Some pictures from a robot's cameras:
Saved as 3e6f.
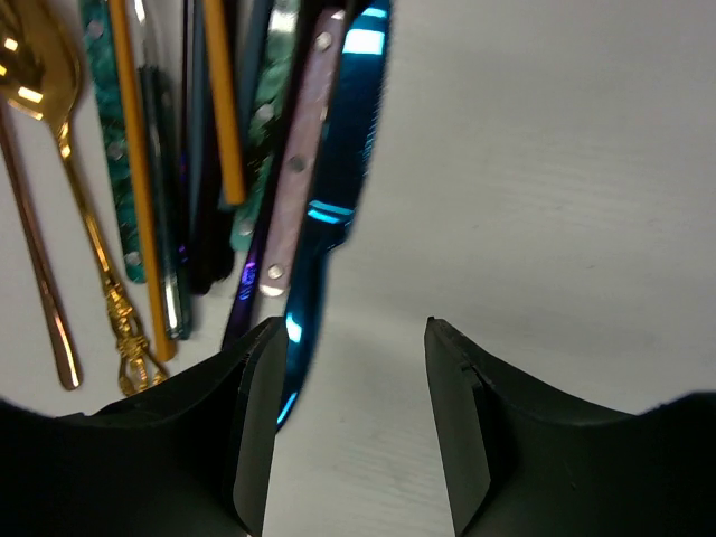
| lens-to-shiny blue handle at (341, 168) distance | 17.4 cm |
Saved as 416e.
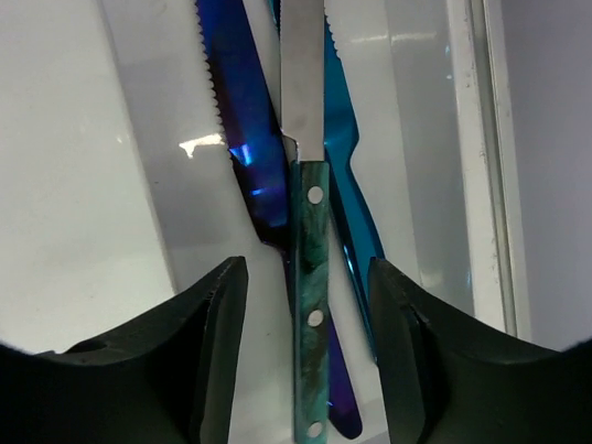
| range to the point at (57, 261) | 14.3 cm |
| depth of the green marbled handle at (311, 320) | 16.6 cm |
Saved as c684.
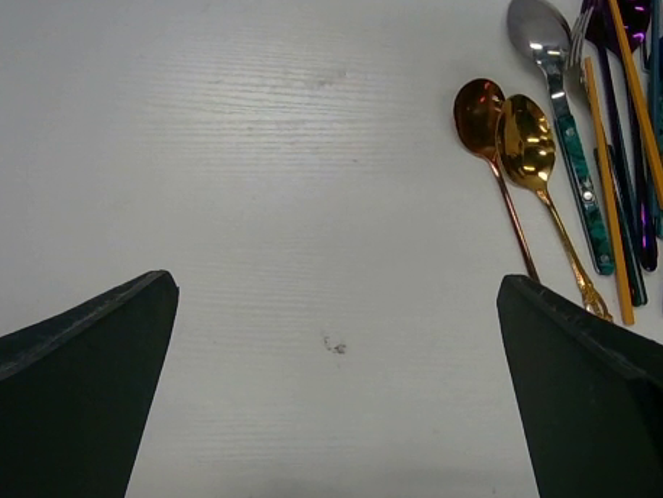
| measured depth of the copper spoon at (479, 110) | 36.4 cm |
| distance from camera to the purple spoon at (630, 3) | 37.1 cm |
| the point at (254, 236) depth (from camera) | 39.1 cm |
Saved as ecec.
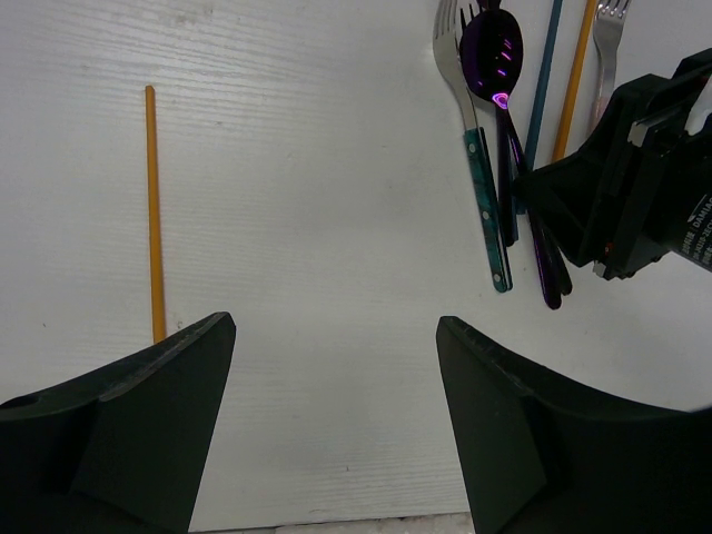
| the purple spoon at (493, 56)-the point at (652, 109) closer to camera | the point at (652, 109) |
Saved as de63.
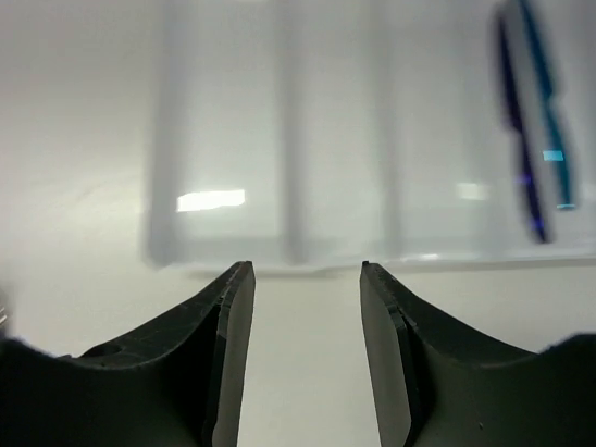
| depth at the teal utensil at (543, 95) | 35.6 cm |
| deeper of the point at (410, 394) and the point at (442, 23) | the point at (442, 23) |
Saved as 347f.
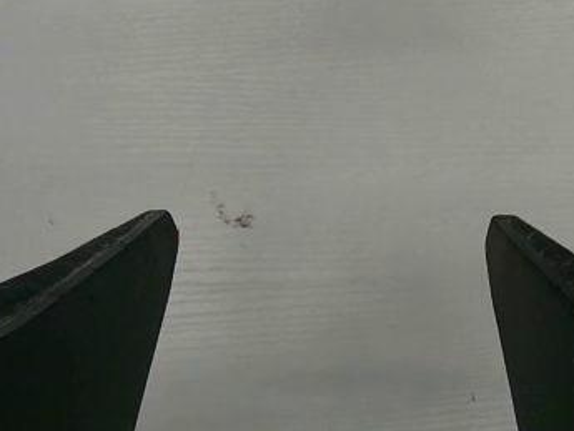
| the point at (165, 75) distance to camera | 28.2 cm |
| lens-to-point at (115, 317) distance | 12.0 cm |
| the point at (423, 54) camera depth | 27.7 cm |
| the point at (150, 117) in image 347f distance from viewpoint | 28.7 cm |
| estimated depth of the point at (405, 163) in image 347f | 29.0 cm |
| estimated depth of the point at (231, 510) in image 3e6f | 8.6 cm |
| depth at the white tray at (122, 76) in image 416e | 13.6 cm |
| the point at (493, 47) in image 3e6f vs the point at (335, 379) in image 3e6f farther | the point at (335, 379) in image 3e6f |
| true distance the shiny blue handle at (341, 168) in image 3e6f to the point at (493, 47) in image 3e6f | 7.2 cm |
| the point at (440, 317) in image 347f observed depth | 30.9 cm |
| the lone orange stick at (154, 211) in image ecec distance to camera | 25.5 cm |
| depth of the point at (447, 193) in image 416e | 18.1 cm |
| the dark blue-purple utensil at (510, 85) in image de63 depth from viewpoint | 35.8 cm |
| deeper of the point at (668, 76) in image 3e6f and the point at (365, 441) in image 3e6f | the point at (365, 441) in image 3e6f |
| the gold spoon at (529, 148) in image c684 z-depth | 35.9 cm |
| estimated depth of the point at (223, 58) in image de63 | 37.4 cm |
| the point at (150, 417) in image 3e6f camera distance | 6.7 cm |
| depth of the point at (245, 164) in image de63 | 36.4 cm |
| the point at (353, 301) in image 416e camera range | 18.3 cm |
